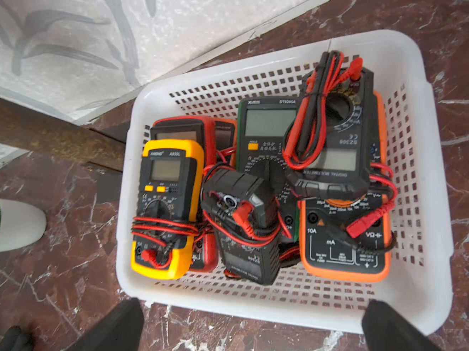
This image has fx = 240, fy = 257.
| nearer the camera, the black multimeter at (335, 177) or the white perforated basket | the black multimeter |
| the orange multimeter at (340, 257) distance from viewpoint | 209 mm |
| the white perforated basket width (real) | 356 mm |
